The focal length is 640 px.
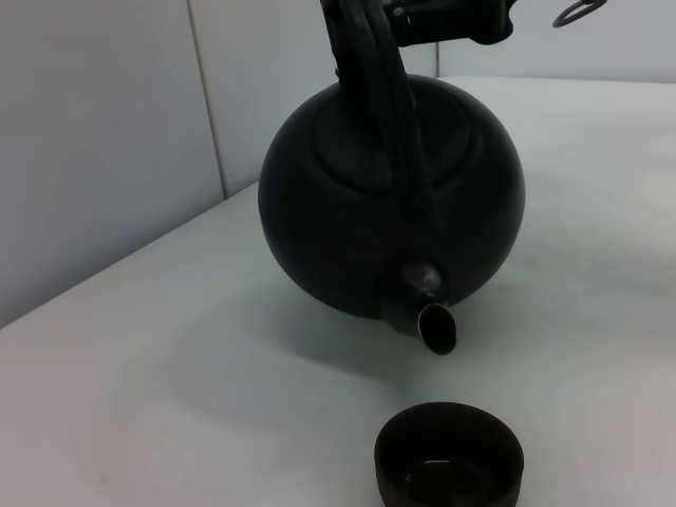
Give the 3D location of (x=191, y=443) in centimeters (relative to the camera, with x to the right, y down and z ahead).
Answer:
(-6.2, 8.3, 28.8)

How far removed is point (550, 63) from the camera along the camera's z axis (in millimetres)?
749

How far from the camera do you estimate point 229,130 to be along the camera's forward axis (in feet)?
1.745

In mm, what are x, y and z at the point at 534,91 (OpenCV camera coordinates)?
(225, -182, 716)

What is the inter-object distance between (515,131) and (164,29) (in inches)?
12.92

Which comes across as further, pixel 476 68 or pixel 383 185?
pixel 476 68

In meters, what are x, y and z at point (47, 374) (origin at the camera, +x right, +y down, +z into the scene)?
(-0.151, 0.063, 0.346)

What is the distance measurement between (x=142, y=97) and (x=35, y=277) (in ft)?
0.468

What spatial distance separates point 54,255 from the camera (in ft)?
1.398

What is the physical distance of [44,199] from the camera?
41.3cm

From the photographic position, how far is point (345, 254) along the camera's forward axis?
273mm

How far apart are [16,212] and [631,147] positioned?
1.534 feet

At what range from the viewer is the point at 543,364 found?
1.011 feet

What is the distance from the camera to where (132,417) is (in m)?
0.307

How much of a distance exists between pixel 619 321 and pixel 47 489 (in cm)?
28.1

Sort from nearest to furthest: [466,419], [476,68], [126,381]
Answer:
[466,419]
[126,381]
[476,68]

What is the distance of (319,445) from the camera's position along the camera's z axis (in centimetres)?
27.8

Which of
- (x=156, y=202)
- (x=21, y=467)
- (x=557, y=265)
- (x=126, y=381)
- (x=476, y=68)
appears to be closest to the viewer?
(x=21, y=467)

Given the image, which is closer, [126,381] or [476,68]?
[126,381]

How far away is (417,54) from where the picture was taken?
0.766 meters

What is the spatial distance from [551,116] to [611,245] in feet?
0.878

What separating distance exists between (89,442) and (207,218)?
24.1 cm

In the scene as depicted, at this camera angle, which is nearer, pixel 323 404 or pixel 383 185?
pixel 383 185
